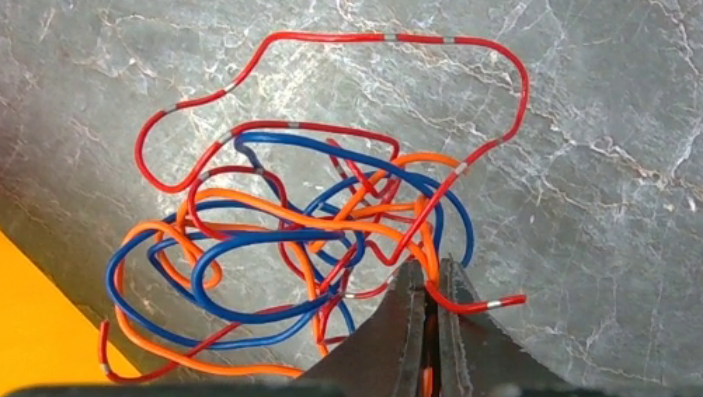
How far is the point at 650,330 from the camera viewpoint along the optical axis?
18.7 centimetres

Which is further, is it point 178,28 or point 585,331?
point 178,28

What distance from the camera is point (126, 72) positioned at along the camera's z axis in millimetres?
228

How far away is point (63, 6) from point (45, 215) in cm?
7.6

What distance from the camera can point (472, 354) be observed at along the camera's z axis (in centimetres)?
8.6

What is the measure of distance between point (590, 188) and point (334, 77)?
3.65 inches

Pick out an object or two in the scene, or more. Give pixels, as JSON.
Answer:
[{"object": "cables", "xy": [298, 230]}]

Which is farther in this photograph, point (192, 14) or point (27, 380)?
point (192, 14)

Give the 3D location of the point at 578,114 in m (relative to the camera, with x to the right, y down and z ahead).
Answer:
(0.073, -0.027, 0.187)

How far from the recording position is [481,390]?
0.07 metres

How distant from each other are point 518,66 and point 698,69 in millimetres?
56

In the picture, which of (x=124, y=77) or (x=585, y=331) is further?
(x=124, y=77)

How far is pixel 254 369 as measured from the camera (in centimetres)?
21.5

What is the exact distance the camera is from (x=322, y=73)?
209 millimetres

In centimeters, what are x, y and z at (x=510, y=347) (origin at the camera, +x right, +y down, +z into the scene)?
(2.4, 2.3, 8.9)

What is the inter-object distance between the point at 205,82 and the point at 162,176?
37 millimetres

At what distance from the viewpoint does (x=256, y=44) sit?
214 mm

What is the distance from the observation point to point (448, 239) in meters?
0.20
